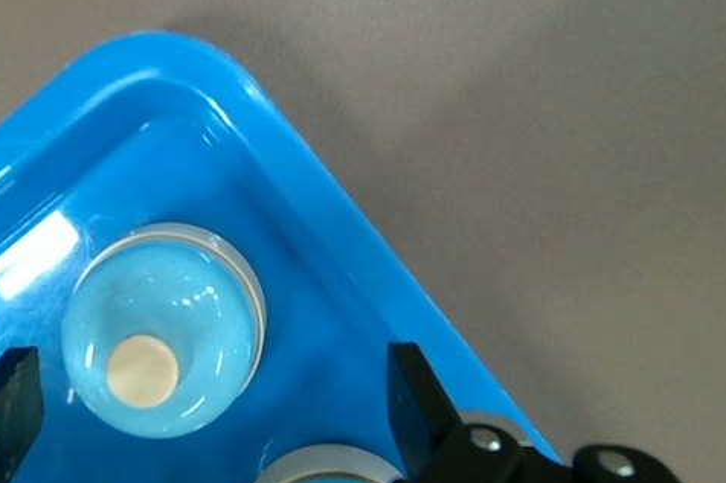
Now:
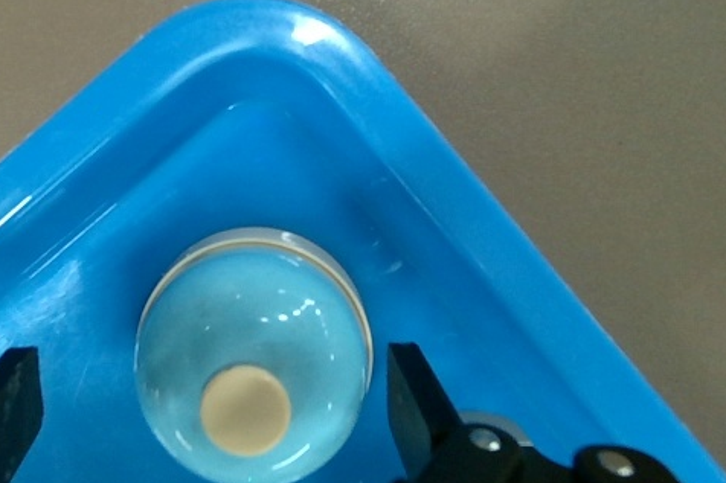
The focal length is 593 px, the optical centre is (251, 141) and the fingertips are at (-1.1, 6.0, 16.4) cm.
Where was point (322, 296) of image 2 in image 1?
[220, 283]
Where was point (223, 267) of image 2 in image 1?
[139, 254]
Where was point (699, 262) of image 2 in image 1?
[543, 261]
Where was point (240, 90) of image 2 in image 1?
[154, 109]
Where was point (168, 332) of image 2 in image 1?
[88, 306]
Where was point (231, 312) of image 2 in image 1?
[138, 292]
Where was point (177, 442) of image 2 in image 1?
[89, 395]
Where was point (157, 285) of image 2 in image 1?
[88, 268]
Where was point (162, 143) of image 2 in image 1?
[93, 150]
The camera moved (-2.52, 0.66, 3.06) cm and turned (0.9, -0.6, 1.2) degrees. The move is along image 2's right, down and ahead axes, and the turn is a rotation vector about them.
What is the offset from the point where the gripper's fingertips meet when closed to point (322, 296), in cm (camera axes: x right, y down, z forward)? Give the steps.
Same point in image 1: (220, 283)
Lens distortion: small
Corrected for the turn = (220, 283) rotated by (-0.9, 0.6, -1.2) degrees = (229, 293)
Parallax in x = 229 - 322 = -93 px
Pixels from centre = 229 - 251 = -22 px
Depth = (focal length * move right - pixels from centre * move ahead) / parallax = (593 * (-2.52) - (-22) * 3.06) / (-93) = (-1494.36 - (-67.32)) / (-93) = -1427.04 / (-93) = 15.3 cm
Right of the camera = (x - centre x) * depth / focal length = (322 - 251) * 15.3 / 593 = 1.8 cm
Down from the camera = (y - centre y) * depth / focal length = (296 - 141) * 15.3 / 593 = 4.0 cm
Offset = (right, down, depth) - fingertips = (1.8, 4.0, 15.3) - (-1.1, 6.0, 16.4) = (2.9, -2.0, -1.1) cm
Between the fingers? no
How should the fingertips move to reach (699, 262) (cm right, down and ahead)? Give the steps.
Same point in image 1: (543, 261)
Lens distortion: small
Corrected for the turn = (543, 261) rotated by (-0.9, 0.6, -1.2) degrees = (554, 265)
Parallax in x = 554 - 699 = -145 px
Pixels from centre = 554 - 251 = 303 px
Depth = (focal length * move right - pixels from centre * move ahead) / parallax = (593 * (-2.52) - 303 * 3.06) / (-145) = (-1494.36 - 927.18) / (-145) = -2421.54 / (-145) = 16.7 cm
Right of the camera ~ 12.8 cm
Down from the camera ~ 3.5 cm
Offset = (right, down, depth) - fingertips = (12.8, 3.5, 16.7) - (-1.1, 6.0, 16.4) = (13.9, -2.5, 0.3) cm
Between the fingers? no
